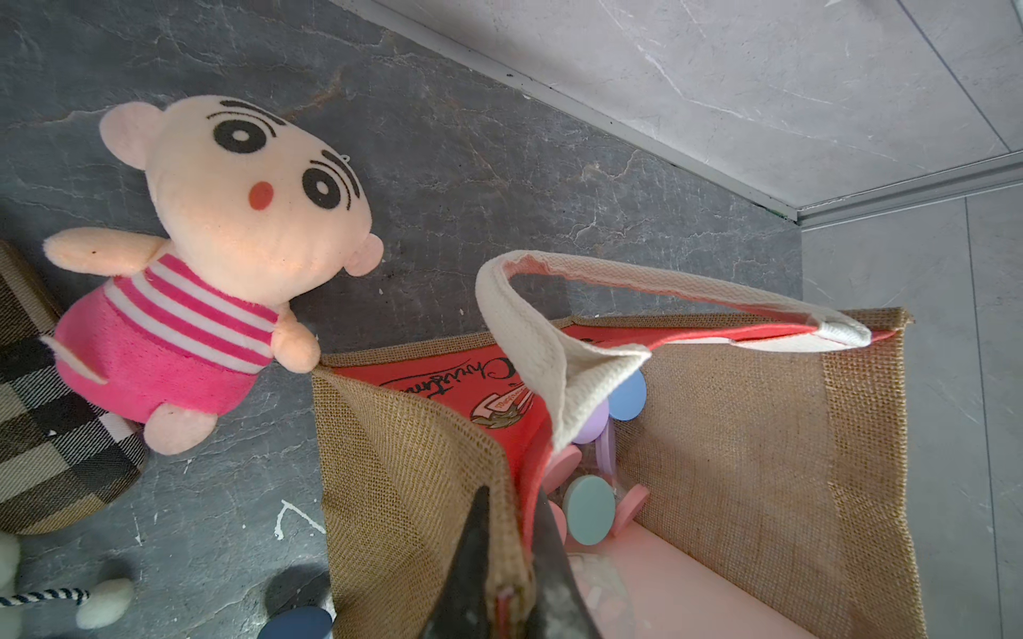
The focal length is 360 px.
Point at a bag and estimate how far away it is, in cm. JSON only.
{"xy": [762, 447], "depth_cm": 21.9}
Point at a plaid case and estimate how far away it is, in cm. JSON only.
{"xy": [90, 473], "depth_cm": 19.2}
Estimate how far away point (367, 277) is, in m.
0.293
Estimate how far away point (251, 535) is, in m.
0.248
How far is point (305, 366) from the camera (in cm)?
22.9
